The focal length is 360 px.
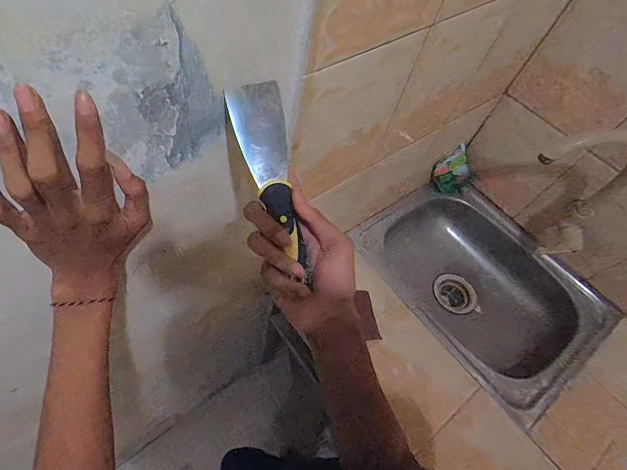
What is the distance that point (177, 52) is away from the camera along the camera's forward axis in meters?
0.26

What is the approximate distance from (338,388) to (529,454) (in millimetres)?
424

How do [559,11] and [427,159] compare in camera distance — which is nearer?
[559,11]

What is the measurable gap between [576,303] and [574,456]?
327 mm

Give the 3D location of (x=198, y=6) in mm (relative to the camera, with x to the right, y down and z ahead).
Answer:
(-83, -161, 250)

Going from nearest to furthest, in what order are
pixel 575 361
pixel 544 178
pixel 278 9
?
pixel 278 9 < pixel 575 361 < pixel 544 178

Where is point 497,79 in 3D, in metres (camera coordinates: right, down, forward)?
(0.379, -0.327, 0.811)

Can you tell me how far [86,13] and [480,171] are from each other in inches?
36.15

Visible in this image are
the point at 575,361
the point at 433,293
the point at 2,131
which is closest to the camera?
the point at 2,131

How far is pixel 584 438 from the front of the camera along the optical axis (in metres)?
0.70

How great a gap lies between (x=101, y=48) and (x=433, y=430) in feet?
2.36

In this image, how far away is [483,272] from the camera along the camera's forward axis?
3.150ft

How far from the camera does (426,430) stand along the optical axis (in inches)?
25.85

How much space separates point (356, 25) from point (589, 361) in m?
0.79

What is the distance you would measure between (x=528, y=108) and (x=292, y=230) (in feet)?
2.32

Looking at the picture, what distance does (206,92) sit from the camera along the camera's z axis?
30.9 cm

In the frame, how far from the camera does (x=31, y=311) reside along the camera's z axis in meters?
0.39

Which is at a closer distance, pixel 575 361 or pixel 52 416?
pixel 52 416

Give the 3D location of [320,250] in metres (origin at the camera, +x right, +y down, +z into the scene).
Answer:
(0.004, 0.014, 0.339)

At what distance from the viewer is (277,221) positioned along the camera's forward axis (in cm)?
32.5

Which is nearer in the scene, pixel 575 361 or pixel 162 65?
pixel 162 65

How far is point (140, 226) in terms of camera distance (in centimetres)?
32.9

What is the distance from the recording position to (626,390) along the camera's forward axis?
75.7 cm
